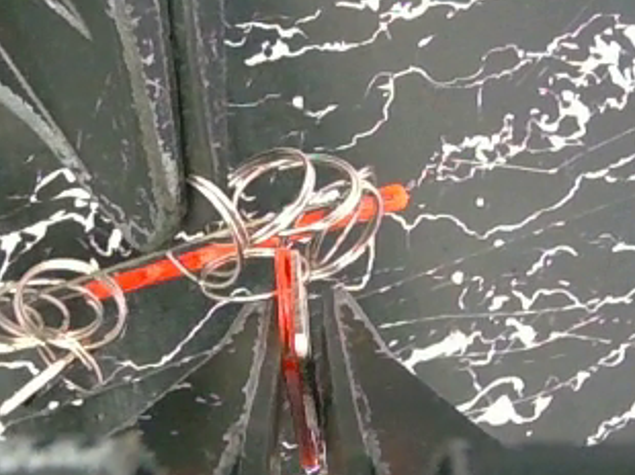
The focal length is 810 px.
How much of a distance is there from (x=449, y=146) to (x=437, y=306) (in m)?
0.096

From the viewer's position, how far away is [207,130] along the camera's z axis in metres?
0.128

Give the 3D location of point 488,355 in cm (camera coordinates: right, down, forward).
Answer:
(9.9, 6.8, 46.8)

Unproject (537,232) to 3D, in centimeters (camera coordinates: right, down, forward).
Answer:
(13.5, -0.3, 49.4)

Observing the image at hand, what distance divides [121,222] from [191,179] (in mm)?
15

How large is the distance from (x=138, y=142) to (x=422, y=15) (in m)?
0.391

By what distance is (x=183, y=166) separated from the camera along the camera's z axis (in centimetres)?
13.1

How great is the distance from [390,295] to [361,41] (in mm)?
148

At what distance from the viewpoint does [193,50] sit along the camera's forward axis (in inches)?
4.80

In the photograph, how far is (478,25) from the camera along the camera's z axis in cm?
49.9

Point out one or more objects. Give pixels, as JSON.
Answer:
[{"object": "flat red tag", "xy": [287, 306]}]

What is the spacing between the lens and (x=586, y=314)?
500mm

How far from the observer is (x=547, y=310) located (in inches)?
19.23

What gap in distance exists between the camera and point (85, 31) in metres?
0.119

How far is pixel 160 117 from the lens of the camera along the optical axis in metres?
0.122

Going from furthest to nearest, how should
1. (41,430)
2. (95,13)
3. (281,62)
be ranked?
(281,62) > (41,430) > (95,13)

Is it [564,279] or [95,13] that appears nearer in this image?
[95,13]
